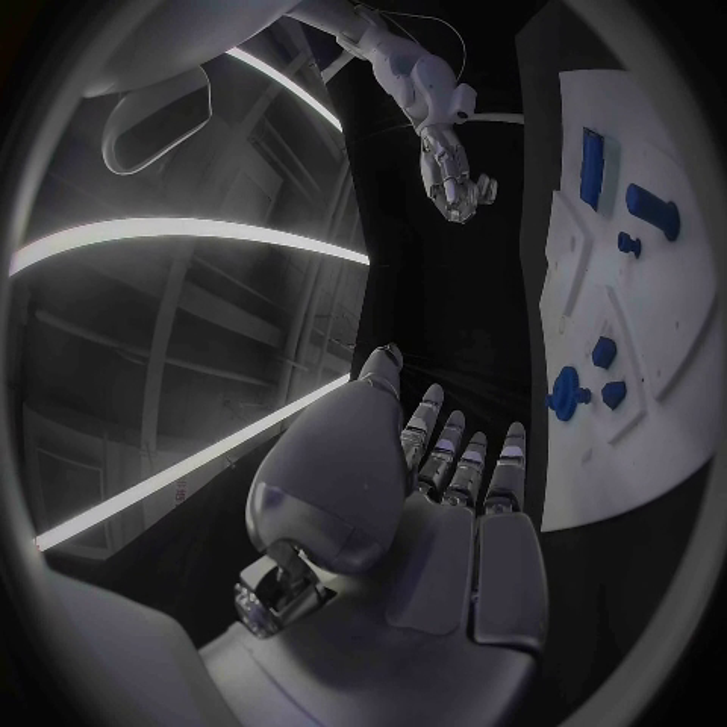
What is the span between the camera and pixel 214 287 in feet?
5.52

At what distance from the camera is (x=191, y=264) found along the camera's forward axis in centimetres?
145.2

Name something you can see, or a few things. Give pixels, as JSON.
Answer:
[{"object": "board", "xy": [667, 394]}]

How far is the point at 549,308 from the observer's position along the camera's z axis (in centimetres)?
28.7

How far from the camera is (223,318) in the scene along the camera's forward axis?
178.9 cm

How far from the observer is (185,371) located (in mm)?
1625

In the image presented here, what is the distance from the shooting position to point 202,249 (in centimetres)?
149.8

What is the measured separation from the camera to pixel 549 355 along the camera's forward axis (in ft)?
0.91

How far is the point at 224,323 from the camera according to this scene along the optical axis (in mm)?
1807
